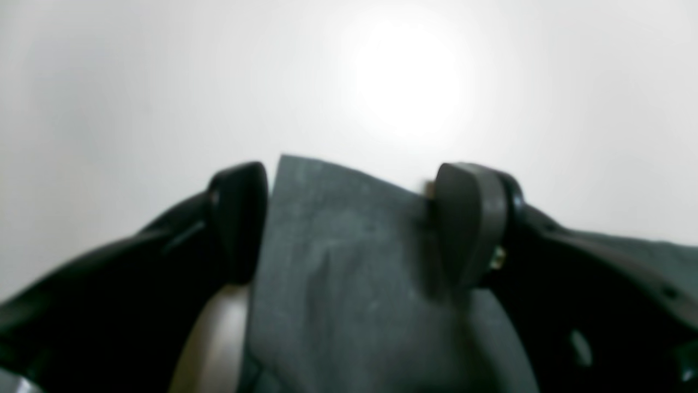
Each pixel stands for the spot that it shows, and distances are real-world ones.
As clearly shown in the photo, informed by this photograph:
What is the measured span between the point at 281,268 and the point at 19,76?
15.4 cm

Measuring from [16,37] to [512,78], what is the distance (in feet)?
0.769

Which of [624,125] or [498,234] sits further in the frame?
[624,125]

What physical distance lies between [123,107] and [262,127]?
64mm

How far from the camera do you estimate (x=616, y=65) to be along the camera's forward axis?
0.142 meters

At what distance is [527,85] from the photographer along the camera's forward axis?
14.1 cm

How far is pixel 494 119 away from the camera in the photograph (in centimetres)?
14.0

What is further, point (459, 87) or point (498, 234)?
point (459, 87)

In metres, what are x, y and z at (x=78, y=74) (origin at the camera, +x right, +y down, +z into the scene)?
(-0.128, -0.058, 0.134)

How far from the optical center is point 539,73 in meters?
0.141

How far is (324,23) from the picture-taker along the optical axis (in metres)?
0.139

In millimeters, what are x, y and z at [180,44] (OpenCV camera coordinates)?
(-81, -72, 137)

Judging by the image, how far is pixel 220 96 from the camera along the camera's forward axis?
0.136 metres

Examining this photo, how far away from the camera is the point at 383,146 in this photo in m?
0.138

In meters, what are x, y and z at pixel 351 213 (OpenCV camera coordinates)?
(-0.001, 0.005, 0.118)

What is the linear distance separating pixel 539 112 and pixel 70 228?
223mm

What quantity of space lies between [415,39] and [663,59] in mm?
124

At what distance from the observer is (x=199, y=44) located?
0.137 m

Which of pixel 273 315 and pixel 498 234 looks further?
pixel 273 315

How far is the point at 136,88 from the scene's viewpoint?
135 mm

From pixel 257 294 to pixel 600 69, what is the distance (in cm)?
18.6
